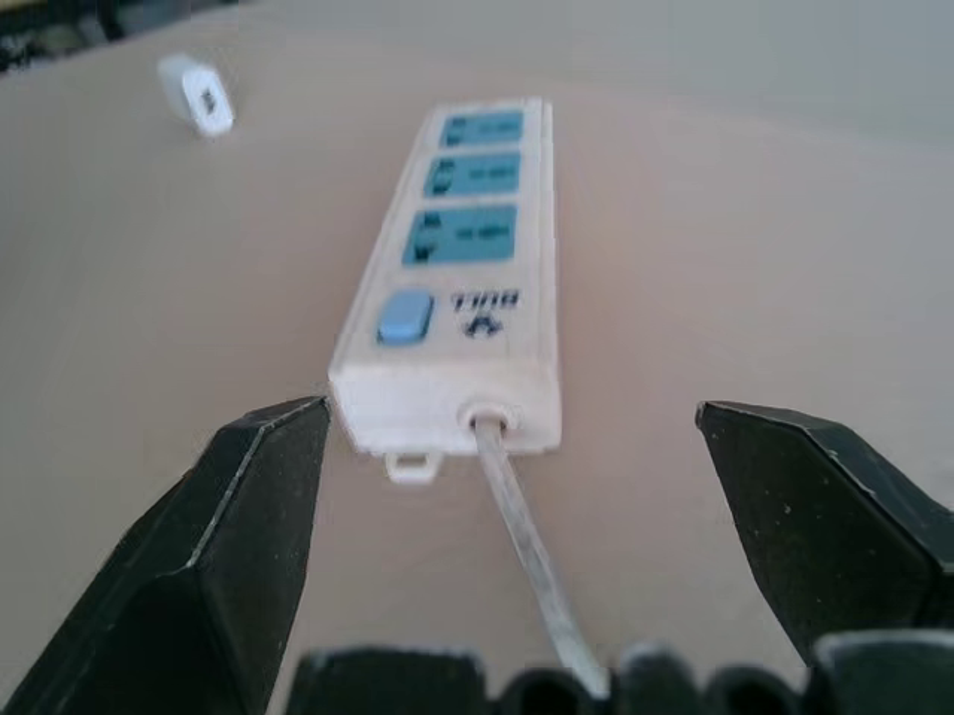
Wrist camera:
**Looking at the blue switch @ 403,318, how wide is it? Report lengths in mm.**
The true width of the blue switch @ 403,318 is 14 millimetres.

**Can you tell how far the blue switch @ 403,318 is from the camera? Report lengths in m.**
Seen from the camera, the blue switch @ 403,318 lies at a depth of 0.159 metres.

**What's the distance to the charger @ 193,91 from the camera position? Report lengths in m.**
The charger @ 193,91 appears at a camera distance of 0.350 metres.

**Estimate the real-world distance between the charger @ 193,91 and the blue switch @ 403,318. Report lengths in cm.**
The estimated distance from the blue switch @ 403,318 to the charger @ 193,91 is 28.4 centimetres.

